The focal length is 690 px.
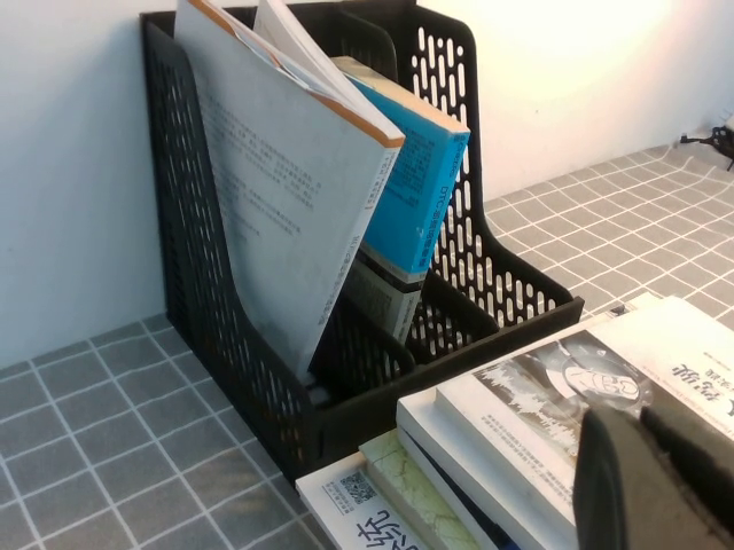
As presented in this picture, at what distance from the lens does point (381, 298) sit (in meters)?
0.557

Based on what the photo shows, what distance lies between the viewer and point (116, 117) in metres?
0.544

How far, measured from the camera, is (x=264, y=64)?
1.384 feet

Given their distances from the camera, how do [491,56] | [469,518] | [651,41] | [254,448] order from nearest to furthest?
1. [469,518]
2. [254,448]
3. [491,56]
4. [651,41]

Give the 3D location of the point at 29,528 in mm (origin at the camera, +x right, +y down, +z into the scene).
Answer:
(-222, 164, 465)

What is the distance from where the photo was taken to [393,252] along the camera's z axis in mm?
529

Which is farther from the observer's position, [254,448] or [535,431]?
[254,448]

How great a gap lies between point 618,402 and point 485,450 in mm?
105

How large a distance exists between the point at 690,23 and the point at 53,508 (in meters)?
1.072

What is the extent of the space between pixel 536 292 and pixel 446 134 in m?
0.222

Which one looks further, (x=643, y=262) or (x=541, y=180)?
(x=541, y=180)

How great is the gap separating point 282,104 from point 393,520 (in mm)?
273

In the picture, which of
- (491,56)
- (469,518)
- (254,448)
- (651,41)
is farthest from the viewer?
(651,41)

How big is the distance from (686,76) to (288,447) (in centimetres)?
97.3

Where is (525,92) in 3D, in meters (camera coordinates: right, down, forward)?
(0.208, -0.245, 0.889)

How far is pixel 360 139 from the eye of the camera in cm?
38.3

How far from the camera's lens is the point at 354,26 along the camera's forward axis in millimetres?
594

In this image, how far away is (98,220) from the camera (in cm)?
58.0

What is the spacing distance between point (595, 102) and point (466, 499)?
756 millimetres

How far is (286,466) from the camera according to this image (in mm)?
519

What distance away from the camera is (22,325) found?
58.4 centimetres

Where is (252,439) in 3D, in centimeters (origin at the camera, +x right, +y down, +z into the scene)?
(-8.7, 12.4, 55.0)

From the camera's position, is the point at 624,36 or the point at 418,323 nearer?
the point at 418,323
